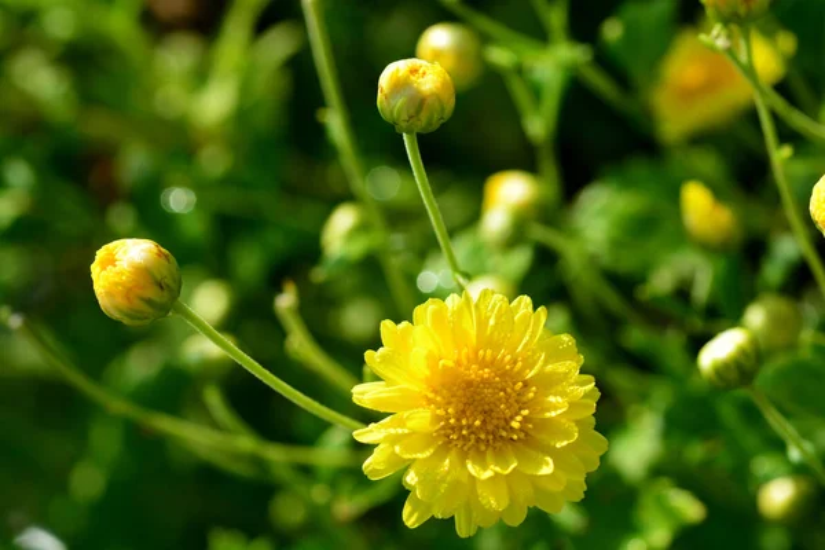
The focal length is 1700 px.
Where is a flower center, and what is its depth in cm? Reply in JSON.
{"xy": [480, 399], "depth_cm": 23.6}
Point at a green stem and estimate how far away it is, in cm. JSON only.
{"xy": [263, 371], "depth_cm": 22.8}
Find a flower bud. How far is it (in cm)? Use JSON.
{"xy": [135, 281], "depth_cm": 23.1}
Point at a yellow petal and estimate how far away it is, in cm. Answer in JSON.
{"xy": [387, 398], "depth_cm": 22.8}
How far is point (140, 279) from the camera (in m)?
0.231
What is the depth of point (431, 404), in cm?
23.4
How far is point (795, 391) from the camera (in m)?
0.267
